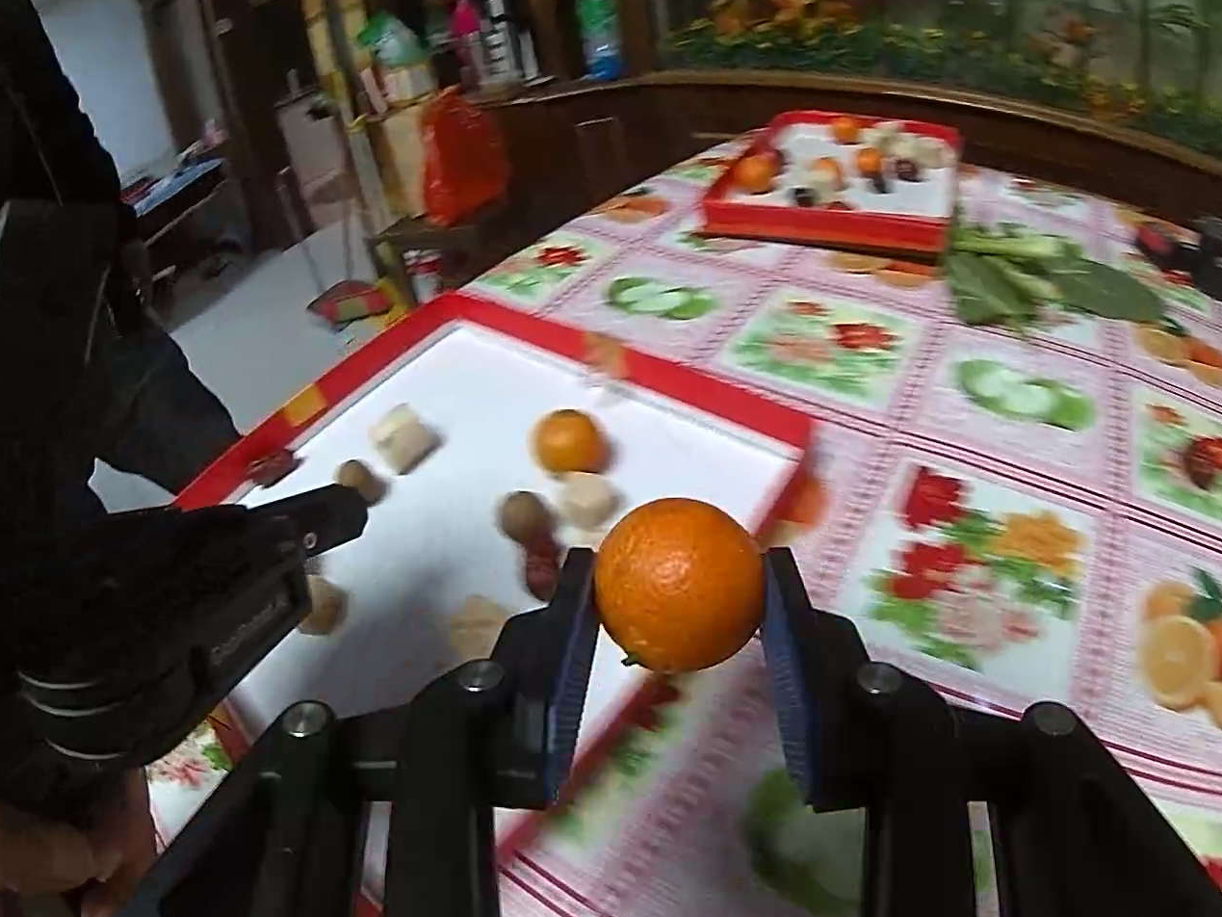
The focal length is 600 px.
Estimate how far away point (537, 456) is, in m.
0.26
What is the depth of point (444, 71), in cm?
148.7
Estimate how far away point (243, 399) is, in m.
1.76
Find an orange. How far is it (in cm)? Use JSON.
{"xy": [677, 585], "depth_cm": 10.0}
